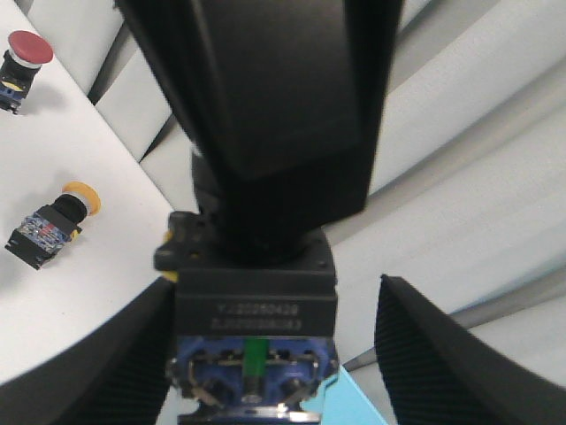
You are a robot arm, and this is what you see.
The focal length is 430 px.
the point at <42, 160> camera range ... 44.1 centimetres
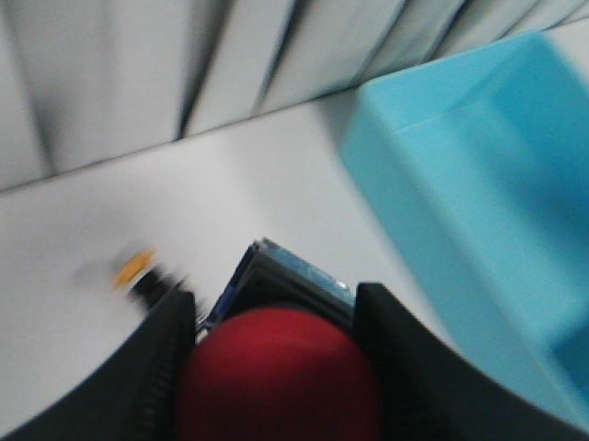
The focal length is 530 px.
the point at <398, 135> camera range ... 57.0 centimetres
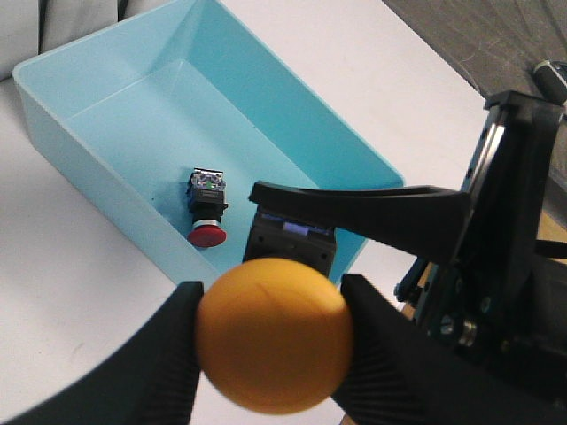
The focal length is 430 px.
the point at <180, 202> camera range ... 46.6 centimetres
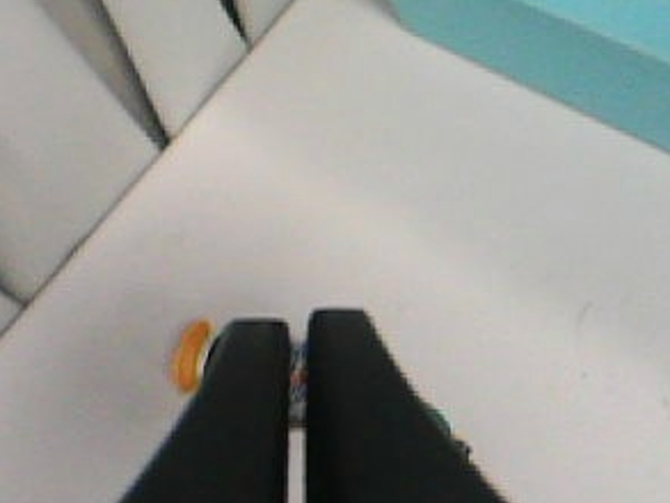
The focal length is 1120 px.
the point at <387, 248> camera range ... 59.9 centimetres
